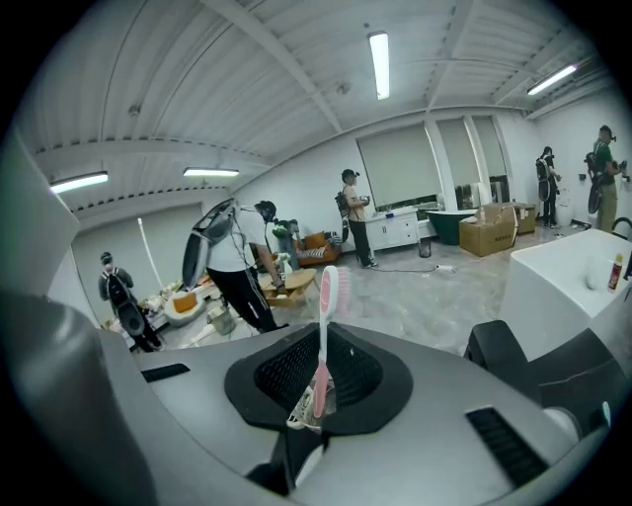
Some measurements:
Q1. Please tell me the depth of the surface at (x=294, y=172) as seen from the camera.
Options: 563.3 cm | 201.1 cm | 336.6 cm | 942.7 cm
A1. 336.6 cm

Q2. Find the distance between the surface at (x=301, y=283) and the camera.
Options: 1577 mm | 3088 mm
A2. 1577 mm

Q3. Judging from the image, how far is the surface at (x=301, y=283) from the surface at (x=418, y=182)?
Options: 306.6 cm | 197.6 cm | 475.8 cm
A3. 306.6 cm

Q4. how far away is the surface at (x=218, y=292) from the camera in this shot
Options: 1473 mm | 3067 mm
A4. 3067 mm

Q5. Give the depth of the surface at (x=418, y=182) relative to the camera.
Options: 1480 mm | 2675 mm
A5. 2675 mm

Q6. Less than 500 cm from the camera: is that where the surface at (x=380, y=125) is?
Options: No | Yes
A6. Yes

